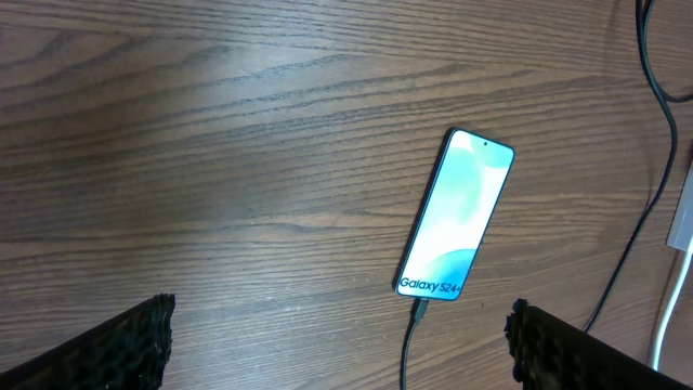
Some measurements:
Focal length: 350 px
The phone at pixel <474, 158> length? About 6.1 inches
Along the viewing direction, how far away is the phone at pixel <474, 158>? About 12.1 inches
